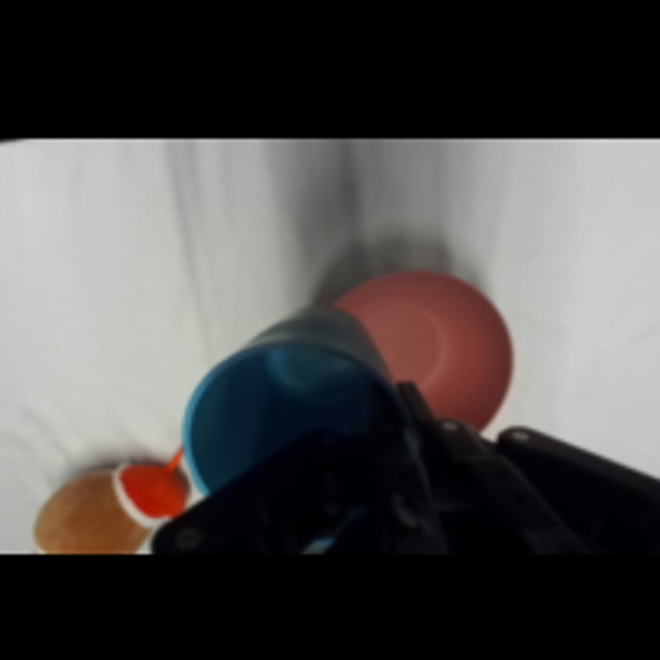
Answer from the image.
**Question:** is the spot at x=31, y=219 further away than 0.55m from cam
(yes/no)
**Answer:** No

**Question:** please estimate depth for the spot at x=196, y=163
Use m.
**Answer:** 0.343

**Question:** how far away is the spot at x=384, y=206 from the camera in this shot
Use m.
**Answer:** 0.353

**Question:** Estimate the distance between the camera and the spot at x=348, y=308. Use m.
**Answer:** 0.352

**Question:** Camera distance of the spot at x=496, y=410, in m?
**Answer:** 0.350

